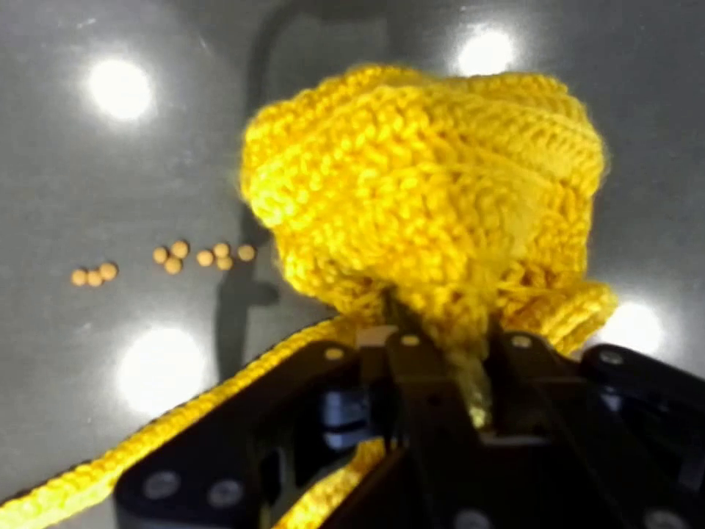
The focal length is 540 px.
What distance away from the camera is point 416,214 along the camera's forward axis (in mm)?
134

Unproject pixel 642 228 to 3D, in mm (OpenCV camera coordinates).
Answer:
(107, -13, 202)

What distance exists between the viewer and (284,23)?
18.9cm

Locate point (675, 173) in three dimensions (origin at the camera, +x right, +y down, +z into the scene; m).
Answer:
(0.119, -0.033, 0.201)

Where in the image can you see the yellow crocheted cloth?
[427,184]

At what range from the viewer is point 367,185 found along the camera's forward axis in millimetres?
138

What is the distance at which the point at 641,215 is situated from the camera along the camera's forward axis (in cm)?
20.2

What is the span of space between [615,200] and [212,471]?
17.5 centimetres

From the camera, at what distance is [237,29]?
0.188 m

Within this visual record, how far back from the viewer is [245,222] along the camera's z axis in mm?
194

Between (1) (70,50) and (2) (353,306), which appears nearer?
(2) (353,306)

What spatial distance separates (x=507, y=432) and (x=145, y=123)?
0.155 m

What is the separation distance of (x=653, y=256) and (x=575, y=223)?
0.225 ft

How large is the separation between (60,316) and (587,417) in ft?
0.579

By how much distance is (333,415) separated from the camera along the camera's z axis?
0.387 ft

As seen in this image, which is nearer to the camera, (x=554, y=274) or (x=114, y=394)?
(x=554, y=274)

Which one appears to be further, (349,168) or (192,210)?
(192,210)

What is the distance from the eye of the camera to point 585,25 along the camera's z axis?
19.4 centimetres
